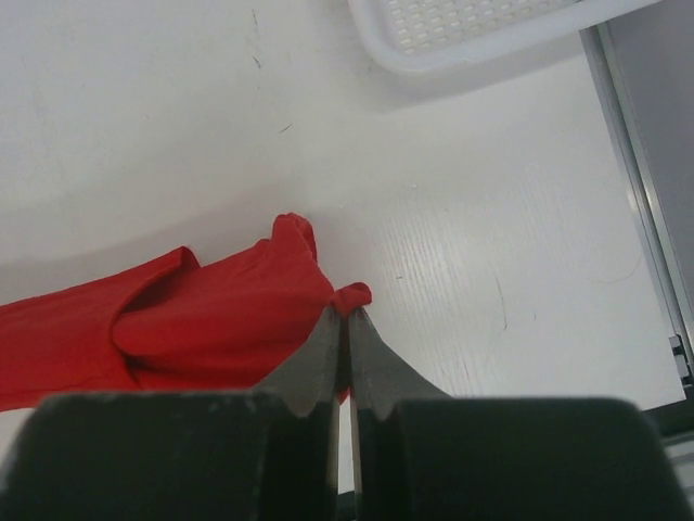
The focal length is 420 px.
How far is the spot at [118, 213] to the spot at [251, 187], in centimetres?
13.0 centimetres

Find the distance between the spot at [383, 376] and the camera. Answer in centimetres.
8.5 centimetres

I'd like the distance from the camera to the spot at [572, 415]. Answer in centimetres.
3.2 centimetres

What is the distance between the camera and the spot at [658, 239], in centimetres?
40.0 centimetres

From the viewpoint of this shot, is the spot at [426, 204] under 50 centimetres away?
yes

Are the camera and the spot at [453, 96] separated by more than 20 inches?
no

